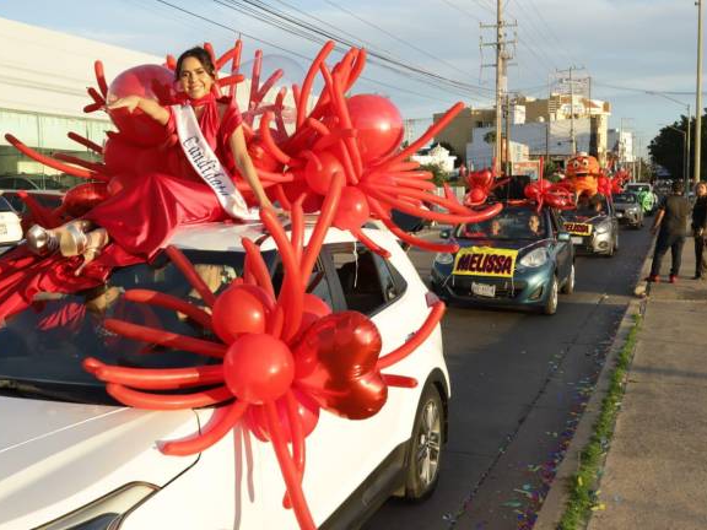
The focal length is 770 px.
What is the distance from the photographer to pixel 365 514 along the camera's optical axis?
3396 millimetres

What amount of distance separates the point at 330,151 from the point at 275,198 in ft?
1.53

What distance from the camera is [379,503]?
3618 mm

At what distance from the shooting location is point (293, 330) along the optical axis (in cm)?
254

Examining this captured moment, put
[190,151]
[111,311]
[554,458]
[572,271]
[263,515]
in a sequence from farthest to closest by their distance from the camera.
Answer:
[572,271] > [554,458] > [190,151] > [111,311] > [263,515]

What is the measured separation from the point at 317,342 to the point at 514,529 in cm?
223

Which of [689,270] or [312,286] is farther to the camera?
[689,270]

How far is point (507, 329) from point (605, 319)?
165 cm

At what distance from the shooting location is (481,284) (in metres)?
10.1

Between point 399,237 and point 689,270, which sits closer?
point 399,237

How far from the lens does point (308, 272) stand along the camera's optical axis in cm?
254

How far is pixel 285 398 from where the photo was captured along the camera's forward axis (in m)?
2.50

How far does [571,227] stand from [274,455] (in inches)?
657

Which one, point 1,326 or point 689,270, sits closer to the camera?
point 1,326

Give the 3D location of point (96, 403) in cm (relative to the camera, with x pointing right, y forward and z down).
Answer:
(-86, 257, 46)

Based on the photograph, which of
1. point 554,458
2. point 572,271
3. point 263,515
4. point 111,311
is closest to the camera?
point 263,515

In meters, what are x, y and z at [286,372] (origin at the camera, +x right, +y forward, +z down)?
(-0.21, 2.43, 0.34)

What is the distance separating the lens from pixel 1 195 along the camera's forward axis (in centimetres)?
1427

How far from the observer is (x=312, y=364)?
2495mm

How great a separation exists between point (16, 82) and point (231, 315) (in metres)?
23.5

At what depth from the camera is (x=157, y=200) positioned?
11.3 feet

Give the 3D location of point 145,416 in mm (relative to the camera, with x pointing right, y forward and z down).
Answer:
(-660, 2430, 481)

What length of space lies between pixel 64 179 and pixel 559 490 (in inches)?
973
